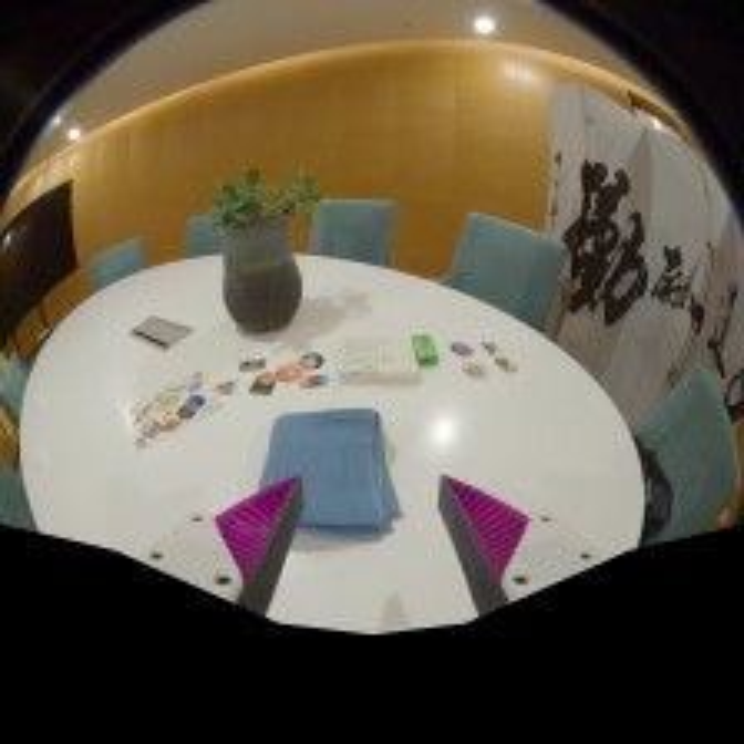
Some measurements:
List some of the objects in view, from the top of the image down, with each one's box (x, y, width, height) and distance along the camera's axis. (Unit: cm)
green plant: [209, 166, 113, 60]; 47.1 cm
teal chair: [309, 199, 86, 67]; 142.8 cm
teal chair: [445, 213, 120, 119]; 106.2 cm
teal chair: [186, 213, 37, 46]; 151.1 cm
dark ceramic vase: [219, 216, 83, 116]; 58.0 cm
gray notebook: [133, 316, 60, 33]; 69.4 cm
green small box: [412, 335, 26, 30]; 61.9 cm
round colorful sticker: [296, 352, 30, 17]; 60.5 cm
round colorful sticker: [462, 362, 26, 20]; 59.1 cm
round colorful sticker: [276, 365, 26, 17]; 57.0 cm
colorful sticker sheet: [130, 372, 102, 76]; 48.1 cm
blue folded towel: [259, 409, 143, 132]; 38.0 cm

